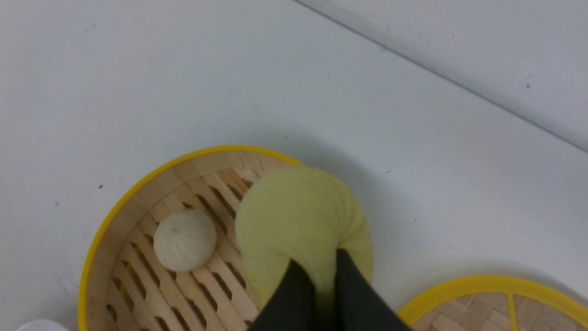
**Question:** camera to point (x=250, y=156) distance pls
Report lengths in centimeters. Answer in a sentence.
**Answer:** Point (x=250, y=156) lies at roughly 38 centimeters from the camera.

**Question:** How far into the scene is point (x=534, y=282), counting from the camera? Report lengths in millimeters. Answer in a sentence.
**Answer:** The camera sees point (x=534, y=282) at a depth of 341 millimeters.

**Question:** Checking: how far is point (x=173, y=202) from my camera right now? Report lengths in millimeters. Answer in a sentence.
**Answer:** In this image, the depth of point (x=173, y=202) is roughly 401 millimeters.

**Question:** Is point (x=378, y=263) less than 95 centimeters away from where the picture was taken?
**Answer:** yes

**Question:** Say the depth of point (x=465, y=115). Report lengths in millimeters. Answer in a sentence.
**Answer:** The distance from the camera to point (x=465, y=115) is 445 millimeters.

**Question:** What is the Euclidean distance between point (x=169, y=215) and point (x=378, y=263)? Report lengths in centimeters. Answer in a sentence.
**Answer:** Point (x=169, y=215) and point (x=378, y=263) are 19 centimeters apart.

